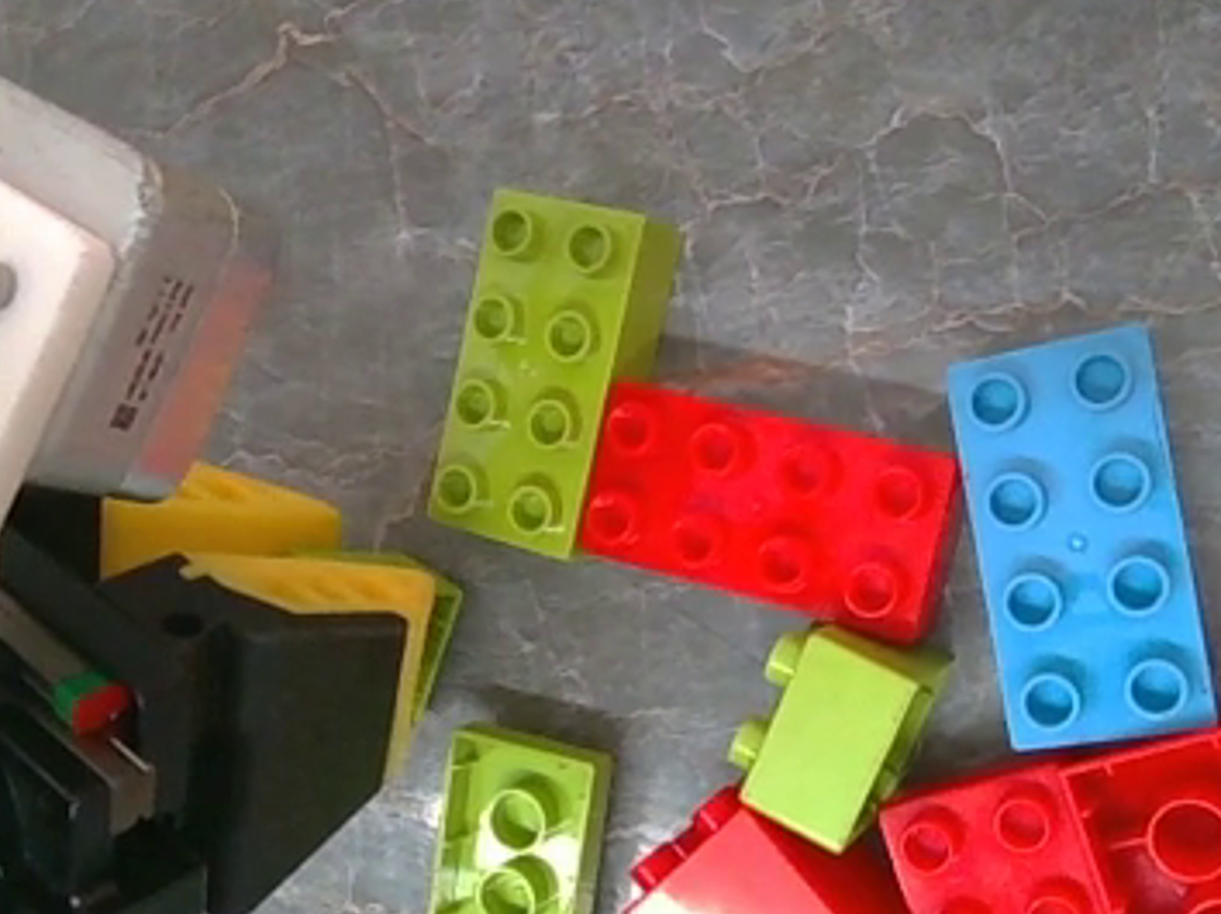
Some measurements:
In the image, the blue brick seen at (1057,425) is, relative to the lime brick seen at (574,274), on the right.
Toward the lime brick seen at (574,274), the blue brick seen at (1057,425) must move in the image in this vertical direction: up.
